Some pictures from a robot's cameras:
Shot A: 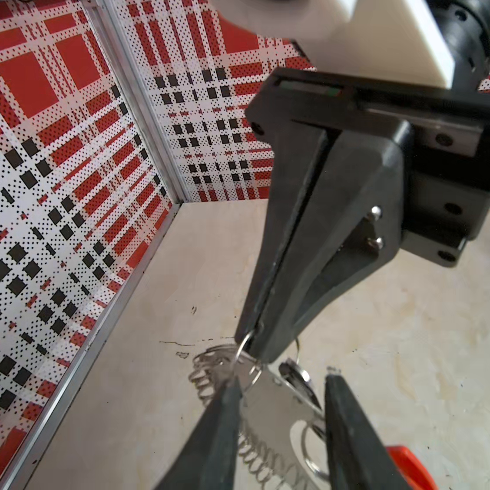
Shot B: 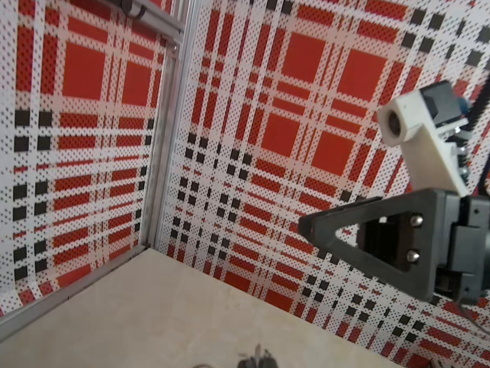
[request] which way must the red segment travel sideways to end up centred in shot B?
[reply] left
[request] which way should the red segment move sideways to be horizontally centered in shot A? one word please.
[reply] right
